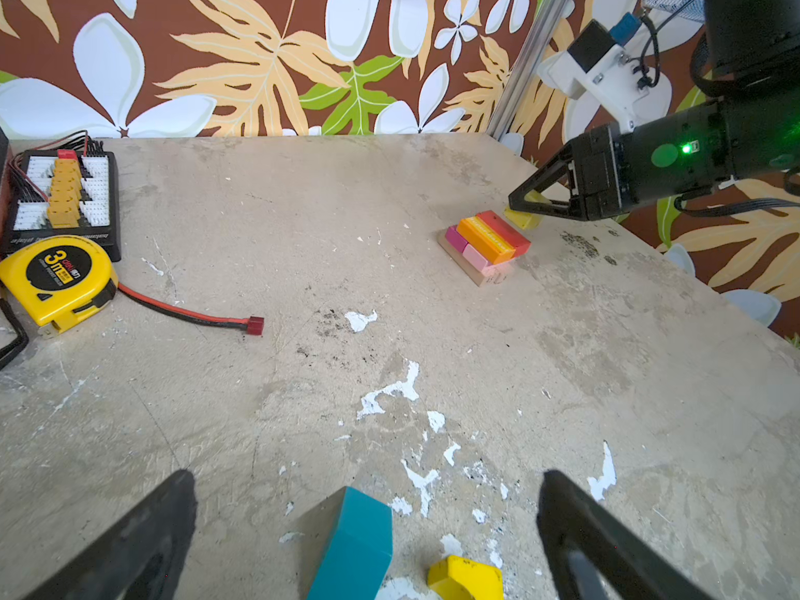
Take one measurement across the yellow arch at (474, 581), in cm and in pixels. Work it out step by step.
True size ≈ 3.8 cm
Edge pixels: (427, 581), (502, 581)
Size in the image = 502 − 427 = 75 px
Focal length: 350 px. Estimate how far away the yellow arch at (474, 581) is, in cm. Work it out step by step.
Distance = focal length × true size ÷ size in the image = 350 × 3.8 ÷ 75 = 17.7 cm
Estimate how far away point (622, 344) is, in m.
0.372
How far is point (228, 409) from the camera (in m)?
0.223
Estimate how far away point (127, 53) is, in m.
0.389
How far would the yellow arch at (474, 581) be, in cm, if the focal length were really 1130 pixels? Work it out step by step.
Distance = focal length × true size ÷ size in the image = 1130 × 3.8 ÷ 75 = 57.3 cm
